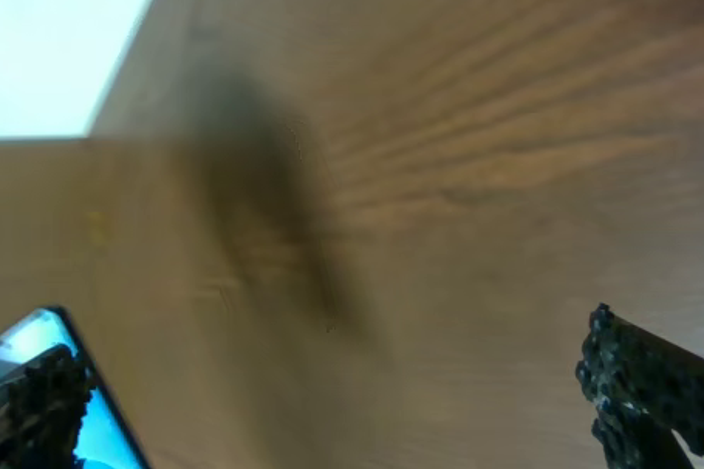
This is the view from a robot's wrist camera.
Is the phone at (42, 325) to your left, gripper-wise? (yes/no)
Yes.
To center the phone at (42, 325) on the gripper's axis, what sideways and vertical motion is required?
14.4 centimetres to the left, 10.3 centimetres down.
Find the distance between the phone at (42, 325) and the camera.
26.4 centimetres.
